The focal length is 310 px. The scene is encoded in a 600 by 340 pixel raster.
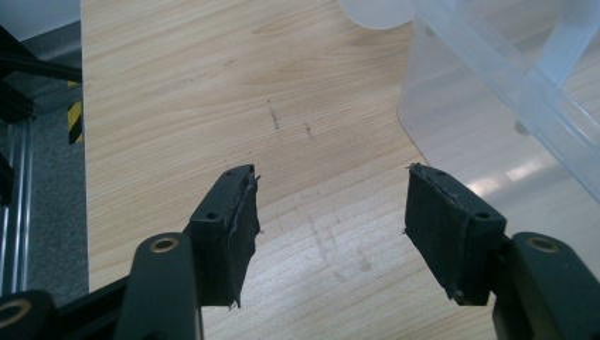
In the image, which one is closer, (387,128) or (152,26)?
(387,128)

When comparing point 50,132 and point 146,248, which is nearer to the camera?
point 146,248

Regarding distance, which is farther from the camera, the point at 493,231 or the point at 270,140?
the point at 270,140

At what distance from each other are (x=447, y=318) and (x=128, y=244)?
0.20 metres

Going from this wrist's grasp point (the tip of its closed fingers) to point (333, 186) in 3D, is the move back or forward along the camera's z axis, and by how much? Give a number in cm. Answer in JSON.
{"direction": "forward", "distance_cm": 9.1}

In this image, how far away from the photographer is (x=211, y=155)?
226mm

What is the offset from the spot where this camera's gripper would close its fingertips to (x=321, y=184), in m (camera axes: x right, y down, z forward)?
(0.004, 0.008, 0.092)

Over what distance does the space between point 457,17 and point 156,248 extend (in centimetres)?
13.0

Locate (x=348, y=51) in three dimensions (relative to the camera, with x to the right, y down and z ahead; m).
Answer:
(0.040, -0.097, 0.252)

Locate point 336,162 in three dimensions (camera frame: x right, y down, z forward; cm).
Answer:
(2.4, -0.5, 21.0)

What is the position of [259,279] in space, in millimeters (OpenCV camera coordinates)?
(-24, 66, 183)

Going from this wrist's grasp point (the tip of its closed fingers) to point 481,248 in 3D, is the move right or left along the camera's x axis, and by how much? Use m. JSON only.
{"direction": "right", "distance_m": 0.033}

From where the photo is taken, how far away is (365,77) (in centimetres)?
23.8

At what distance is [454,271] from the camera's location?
0.252 feet

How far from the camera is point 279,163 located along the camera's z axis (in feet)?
0.71

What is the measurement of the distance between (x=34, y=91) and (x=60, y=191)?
0.49 m

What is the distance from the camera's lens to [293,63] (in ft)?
0.83

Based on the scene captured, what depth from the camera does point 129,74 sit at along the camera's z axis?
27.5cm

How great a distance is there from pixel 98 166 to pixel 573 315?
0.27 m

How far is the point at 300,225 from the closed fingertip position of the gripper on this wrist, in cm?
8.9

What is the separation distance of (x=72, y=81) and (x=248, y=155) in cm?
121.4

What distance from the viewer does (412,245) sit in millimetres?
179

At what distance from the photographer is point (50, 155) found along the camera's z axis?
3.404ft

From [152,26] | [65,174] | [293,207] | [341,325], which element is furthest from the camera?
[65,174]

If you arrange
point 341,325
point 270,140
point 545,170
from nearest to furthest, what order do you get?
point 545,170, point 341,325, point 270,140

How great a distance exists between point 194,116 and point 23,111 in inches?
49.14

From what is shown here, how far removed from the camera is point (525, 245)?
66 mm
